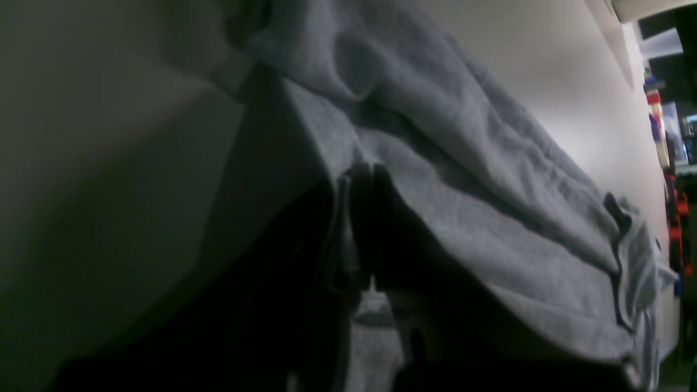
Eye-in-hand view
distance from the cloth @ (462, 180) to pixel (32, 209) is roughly seventeen centimetres
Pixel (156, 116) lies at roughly eight centimetres from the camera.
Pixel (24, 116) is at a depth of seven centimetres.
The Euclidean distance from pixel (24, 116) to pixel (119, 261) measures four centimetres.
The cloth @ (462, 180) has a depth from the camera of seventeen centimetres.
